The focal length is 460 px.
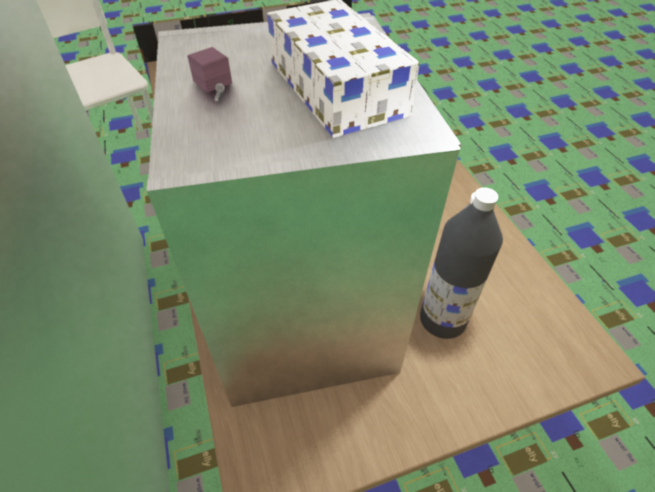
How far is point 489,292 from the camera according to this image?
0.900 metres

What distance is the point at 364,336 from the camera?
2.184 feet

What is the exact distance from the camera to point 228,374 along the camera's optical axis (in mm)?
663

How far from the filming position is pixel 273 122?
464mm

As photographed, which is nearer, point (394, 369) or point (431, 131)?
point (431, 131)

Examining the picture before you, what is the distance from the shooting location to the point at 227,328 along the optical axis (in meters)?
0.575

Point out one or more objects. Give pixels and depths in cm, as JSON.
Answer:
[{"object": "box", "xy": [341, 66], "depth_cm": 42.2}, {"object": "bottle", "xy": [462, 266], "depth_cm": 68.0}, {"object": "cube", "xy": [210, 69], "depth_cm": 48.6}]

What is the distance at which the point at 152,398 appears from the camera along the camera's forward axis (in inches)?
58.21

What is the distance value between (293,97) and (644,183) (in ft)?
8.180

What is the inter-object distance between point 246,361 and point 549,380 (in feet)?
1.691

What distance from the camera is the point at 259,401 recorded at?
75.3 centimetres

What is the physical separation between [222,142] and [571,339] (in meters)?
0.723

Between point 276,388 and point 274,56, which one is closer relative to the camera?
point 274,56

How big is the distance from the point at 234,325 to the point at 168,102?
0.272 m

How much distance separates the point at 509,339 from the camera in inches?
32.66

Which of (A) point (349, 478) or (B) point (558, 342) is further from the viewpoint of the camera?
(B) point (558, 342)

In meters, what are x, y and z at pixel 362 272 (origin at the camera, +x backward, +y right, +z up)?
(-0.548, 0.042, -0.032)

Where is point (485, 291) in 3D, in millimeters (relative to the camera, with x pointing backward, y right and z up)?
(-901, 314, -90)
